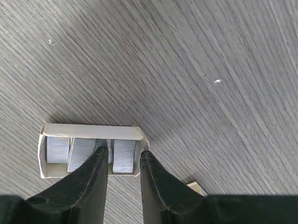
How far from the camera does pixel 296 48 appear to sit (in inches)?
5.85

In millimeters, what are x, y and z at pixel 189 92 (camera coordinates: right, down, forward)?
(22, -11, 149)

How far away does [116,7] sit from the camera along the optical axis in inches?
4.74

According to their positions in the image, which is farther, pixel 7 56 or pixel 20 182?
pixel 20 182

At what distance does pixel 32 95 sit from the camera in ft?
0.433

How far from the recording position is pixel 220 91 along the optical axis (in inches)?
6.01

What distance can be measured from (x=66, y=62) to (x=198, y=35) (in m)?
0.068

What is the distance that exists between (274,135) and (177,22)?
0.334 ft

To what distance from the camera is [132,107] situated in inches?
5.78

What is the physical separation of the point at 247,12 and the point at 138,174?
4.31 inches

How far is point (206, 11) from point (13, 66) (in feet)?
0.323

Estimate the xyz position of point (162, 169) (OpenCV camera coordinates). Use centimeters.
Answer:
(0.5, 2.4, 10.9)

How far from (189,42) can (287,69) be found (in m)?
0.062

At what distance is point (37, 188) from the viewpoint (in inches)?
6.36

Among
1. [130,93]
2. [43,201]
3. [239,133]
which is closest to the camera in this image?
[43,201]

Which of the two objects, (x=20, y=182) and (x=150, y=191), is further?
(x=20, y=182)

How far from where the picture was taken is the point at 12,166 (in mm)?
150

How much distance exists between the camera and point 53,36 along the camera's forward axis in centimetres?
12.1

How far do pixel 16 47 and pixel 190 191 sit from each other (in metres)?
0.102

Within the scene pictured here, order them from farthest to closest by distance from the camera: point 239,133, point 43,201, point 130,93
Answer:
point 239,133, point 130,93, point 43,201

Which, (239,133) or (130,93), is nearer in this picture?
(130,93)

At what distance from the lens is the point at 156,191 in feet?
0.275

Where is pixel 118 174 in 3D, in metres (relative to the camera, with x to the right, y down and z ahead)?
(-0.019, 0.040, 0.161)
